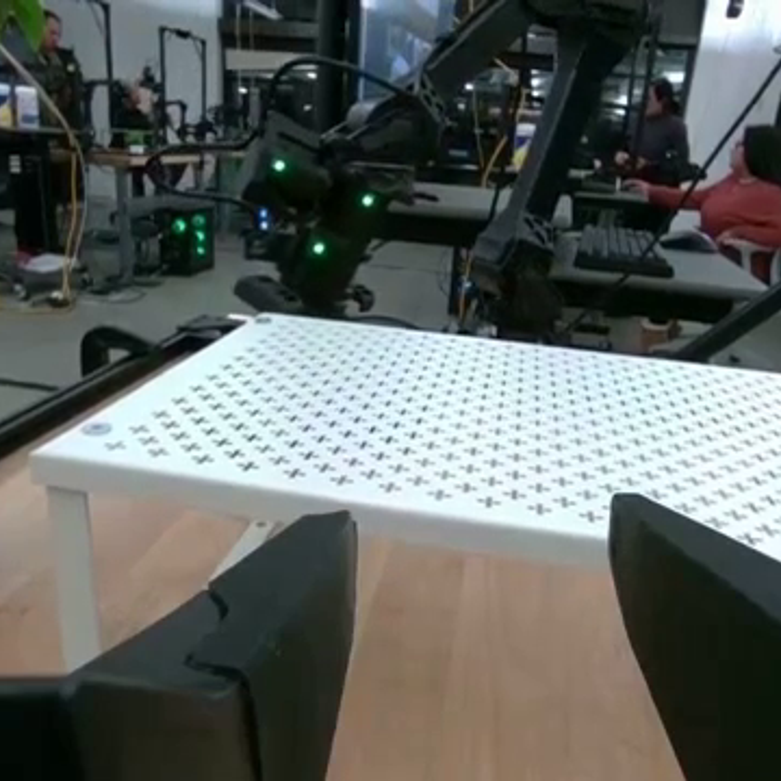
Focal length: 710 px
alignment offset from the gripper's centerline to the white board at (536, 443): 0.038 m to the right; 0.056 m down
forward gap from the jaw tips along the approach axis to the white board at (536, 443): 0.157 m
